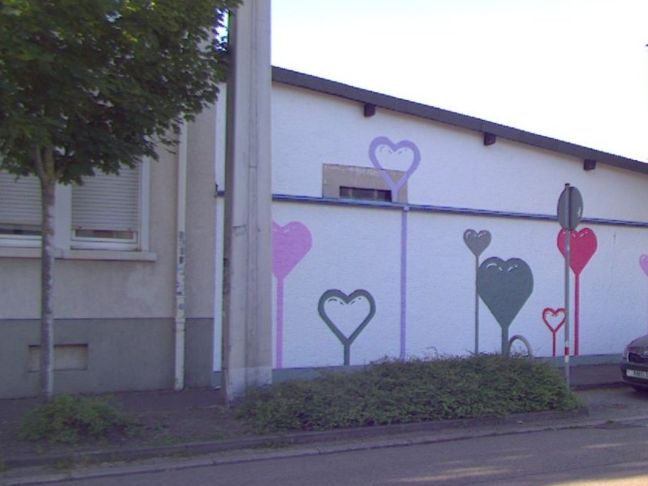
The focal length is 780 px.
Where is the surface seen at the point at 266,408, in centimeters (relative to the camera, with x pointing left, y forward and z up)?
(64, 882, -179)

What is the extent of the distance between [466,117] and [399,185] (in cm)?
179

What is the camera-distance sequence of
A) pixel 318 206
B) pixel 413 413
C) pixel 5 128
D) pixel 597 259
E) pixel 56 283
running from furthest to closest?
pixel 597 259
pixel 318 206
pixel 56 283
pixel 413 413
pixel 5 128

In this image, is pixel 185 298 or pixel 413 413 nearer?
pixel 413 413

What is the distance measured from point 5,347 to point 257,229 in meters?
3.77

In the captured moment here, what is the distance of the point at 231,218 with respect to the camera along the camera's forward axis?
963cm

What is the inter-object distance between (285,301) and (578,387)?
4939mm

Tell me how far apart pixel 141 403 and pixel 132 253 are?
7.79ft

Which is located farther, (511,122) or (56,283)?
(511,122)

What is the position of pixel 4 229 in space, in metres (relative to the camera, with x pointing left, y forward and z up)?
(4.22, 10.95, 0.17)

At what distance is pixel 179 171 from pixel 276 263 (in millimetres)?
1977

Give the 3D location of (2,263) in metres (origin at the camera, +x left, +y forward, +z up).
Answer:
(4.17, 10.74, -0.26)

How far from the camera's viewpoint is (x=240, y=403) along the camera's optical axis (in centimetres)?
907

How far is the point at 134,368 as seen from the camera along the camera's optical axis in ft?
37.3

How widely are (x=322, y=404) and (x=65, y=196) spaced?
4.81 metres

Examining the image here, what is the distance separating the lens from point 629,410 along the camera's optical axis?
1018cm

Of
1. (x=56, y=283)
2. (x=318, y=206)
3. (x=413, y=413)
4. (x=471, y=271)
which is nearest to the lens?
(x=413, y=413)

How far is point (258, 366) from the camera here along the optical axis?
32.0ft

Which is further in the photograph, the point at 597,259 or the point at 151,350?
the point at 597,259

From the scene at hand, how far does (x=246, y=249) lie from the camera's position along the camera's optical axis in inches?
384

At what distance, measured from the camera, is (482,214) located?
13.9 metres

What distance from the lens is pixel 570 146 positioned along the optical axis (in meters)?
15.0

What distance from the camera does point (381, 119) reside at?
13.6 m
